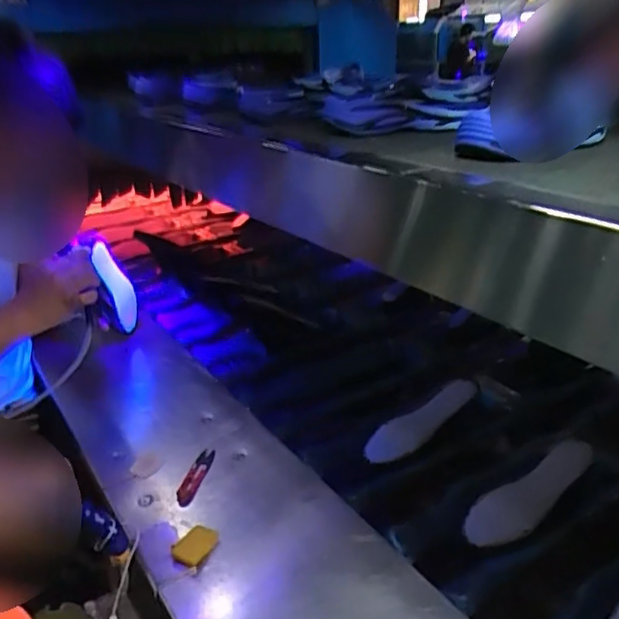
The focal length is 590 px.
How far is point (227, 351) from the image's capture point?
3.950 feet

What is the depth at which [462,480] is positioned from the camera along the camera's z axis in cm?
82.1

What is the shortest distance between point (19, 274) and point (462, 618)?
33.42 inches

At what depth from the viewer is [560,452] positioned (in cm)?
78.1

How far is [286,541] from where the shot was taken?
2.283 ft

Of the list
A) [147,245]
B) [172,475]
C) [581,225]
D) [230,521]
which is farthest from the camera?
[147,245]

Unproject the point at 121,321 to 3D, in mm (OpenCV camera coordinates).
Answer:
(-355, 22, 1122)

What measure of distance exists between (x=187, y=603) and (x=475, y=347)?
2.513ft

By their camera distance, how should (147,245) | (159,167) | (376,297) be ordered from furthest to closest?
(147,245), (376,297), (159,167)

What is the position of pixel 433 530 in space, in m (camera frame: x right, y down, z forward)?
(0.157, 0.280, 0.753)

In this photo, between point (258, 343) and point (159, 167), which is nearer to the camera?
point (159, 167)

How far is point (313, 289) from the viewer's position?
1507 mm

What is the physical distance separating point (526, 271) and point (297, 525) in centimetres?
44.8

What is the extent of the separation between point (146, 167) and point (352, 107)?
1.557 feet

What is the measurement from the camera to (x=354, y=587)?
2.069ft

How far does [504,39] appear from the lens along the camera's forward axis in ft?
4.850

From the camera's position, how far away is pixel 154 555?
67.8 cm

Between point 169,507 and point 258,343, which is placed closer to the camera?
point 169,507

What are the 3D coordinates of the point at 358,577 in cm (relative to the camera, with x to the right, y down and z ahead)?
(5.2, 28.8, 64.0)

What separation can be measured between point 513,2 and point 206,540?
1378 mm

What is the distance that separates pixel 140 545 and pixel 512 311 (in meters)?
0.504

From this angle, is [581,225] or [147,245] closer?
[581,225]

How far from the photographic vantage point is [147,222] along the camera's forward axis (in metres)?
2.065
